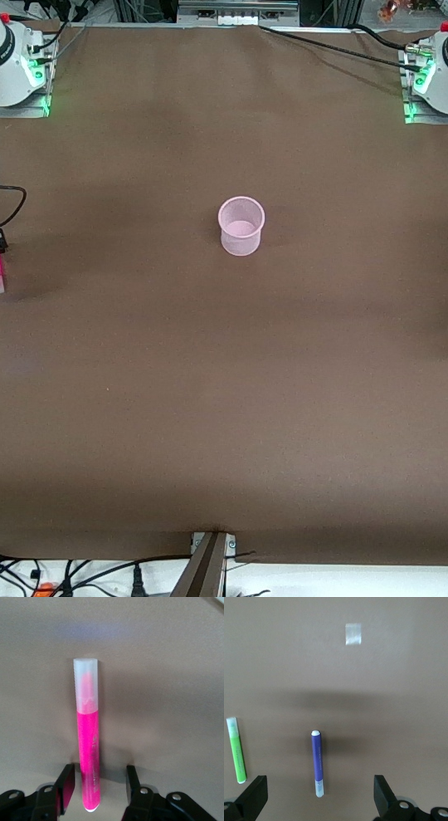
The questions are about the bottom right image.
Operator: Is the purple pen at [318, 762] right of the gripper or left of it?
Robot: Left.
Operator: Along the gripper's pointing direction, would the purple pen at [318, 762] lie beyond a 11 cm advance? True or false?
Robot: True.
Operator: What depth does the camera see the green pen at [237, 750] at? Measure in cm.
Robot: 33.6 cm.
